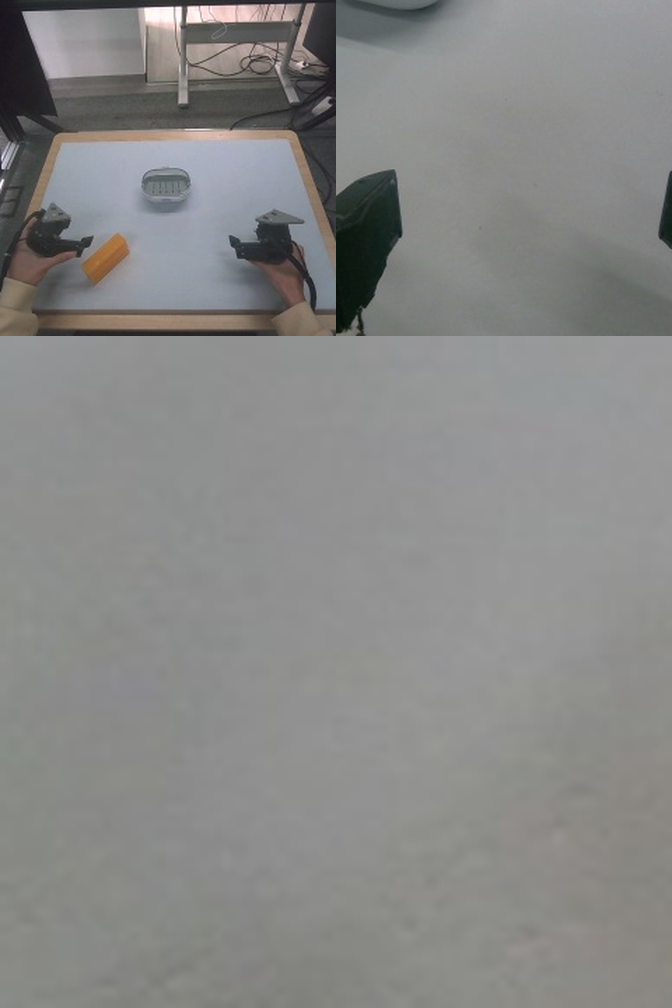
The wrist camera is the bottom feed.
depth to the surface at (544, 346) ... 18.6 centimeters
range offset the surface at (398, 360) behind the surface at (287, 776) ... 2.6 centimeters
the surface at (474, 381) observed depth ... 18.3 centimeters
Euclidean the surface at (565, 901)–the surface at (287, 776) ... 3.1 centimeters
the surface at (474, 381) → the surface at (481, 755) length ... 4.9 centimeters
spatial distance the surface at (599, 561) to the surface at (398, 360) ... 3.6 centimeters
